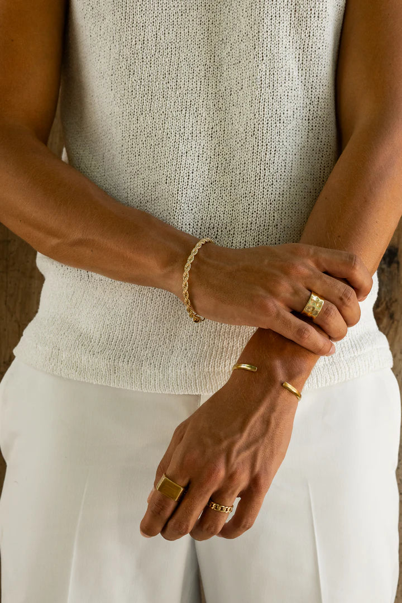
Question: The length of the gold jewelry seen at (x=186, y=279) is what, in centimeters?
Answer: Roughly 6 centimeters.

